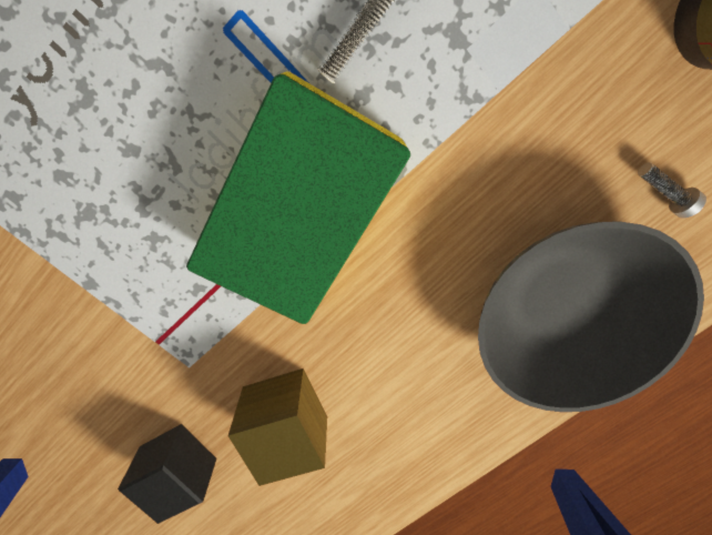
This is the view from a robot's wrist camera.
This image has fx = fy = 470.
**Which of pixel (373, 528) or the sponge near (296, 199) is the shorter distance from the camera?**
the sponge near (296, 199)

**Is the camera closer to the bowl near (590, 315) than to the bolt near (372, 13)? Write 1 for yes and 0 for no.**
0

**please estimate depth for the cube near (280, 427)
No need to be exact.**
25 centimetres

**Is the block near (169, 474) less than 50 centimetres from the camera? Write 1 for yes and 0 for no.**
1

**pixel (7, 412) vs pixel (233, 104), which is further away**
pixel (7, 412)

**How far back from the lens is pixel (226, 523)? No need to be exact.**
34 centimetres

